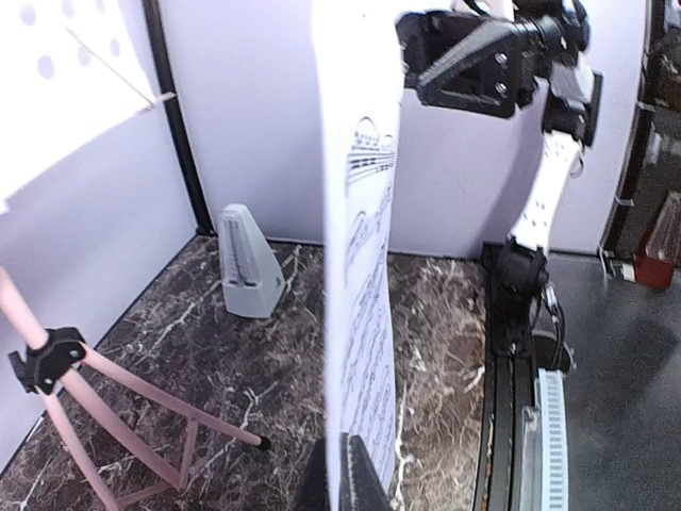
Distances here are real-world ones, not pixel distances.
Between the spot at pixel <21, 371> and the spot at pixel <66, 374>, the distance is 3.9cm.
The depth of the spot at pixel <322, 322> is 63.4cm.
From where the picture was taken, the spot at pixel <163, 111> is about 77.3cm away.
